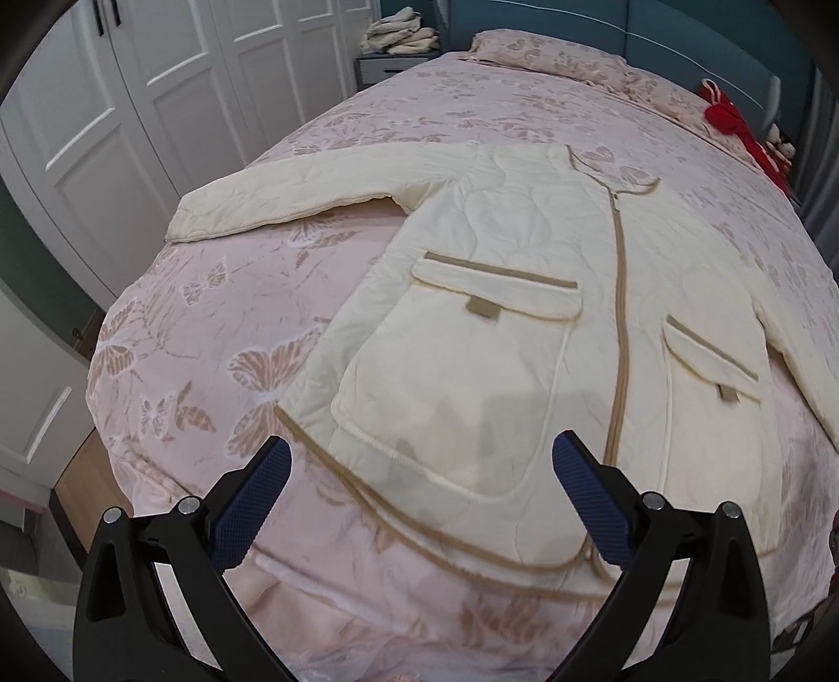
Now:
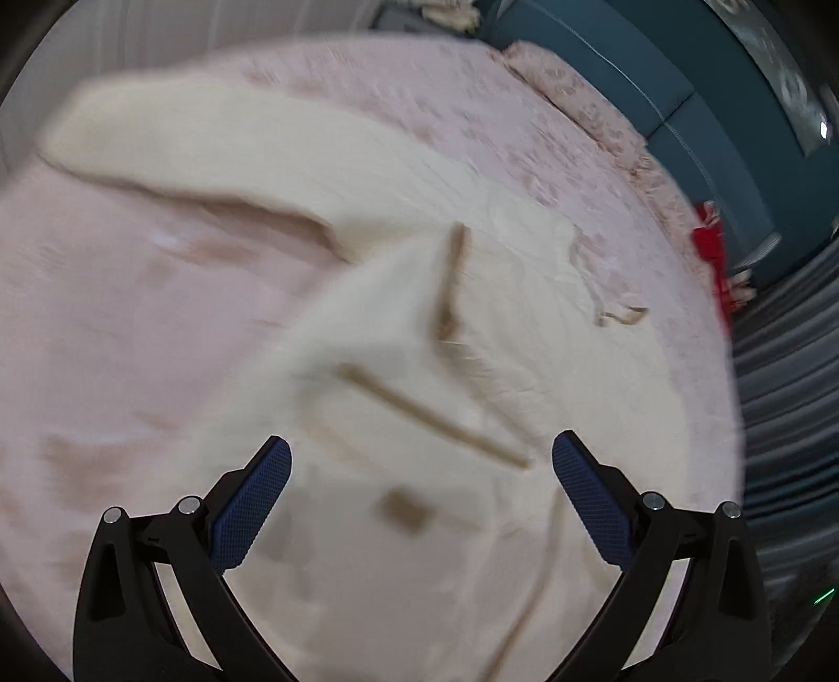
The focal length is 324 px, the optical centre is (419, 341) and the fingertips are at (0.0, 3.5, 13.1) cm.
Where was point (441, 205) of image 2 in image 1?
[455, 167]
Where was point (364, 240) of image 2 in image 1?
[418, 198]
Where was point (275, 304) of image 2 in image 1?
[380, 247]
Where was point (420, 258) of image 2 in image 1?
[452, 195]
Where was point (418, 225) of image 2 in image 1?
[447, 180]
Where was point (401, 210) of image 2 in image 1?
[432, 176]
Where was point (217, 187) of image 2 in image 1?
[319, 205]
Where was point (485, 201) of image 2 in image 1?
[487, 156]
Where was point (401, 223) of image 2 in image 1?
[437, 183]
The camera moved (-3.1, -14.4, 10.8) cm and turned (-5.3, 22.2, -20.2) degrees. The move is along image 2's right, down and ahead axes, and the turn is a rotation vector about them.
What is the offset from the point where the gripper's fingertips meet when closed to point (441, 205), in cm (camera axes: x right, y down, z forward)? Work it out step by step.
In image 1: (455, 167)
Lens distortion: too large to triangulate
Depth by eye ~ 26.9 cm
Right of the camera ~ 2.0 cm
Down from the camera ~ -12.0 cm
From the fingertips = (right, down, depth) - fingertips = (2.0, -12.0, 26.9) - (0.0, 3.5, 13.1) = (2.0, -15.5, 13.8) cm
Between the fingers? no
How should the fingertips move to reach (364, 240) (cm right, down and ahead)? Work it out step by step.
In image 1: (418, 198)
Lens distortion: too large to triangulate
Depth by eye ~ 21.6 cm
Right of the camera ~ -3.8 cm
Down from the camera ~ -7.1 cm
From the fingertips = (right, down, depth) - fingertips = (-3.8, -7.1, 21.6) - (0.0, 3.5, 13.1) = (-3.8, -10.6, 8.5) cm
Between the fingers? no
